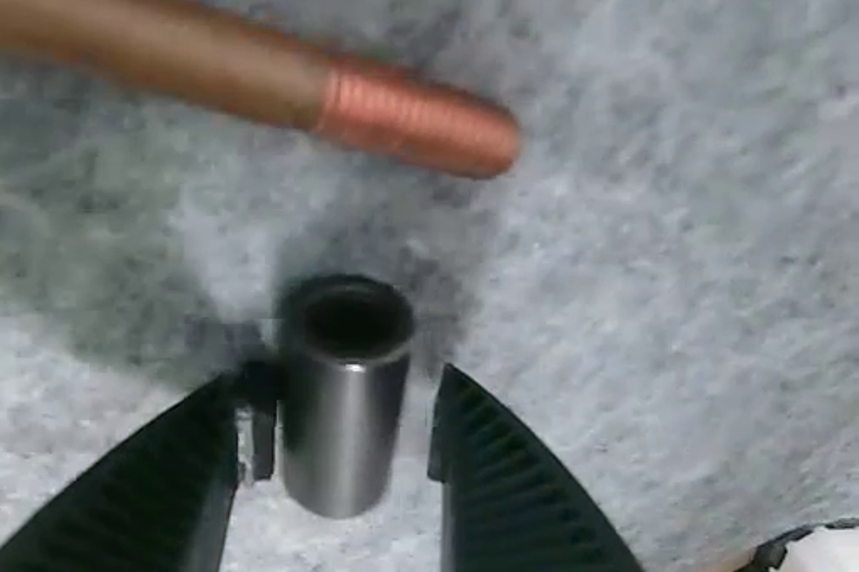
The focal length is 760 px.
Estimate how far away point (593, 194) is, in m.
0.114
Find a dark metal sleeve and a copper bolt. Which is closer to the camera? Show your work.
Dark metal sleeve: pixel (346, 400), depth ≈ 9.8 cm
Copper bolt: pixel (151, 39), depth ≈ 7.6 cm
Comparison: 7.6 < 9.8
Answer: copper bolt
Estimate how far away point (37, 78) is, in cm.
8.5
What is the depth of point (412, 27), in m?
0.091
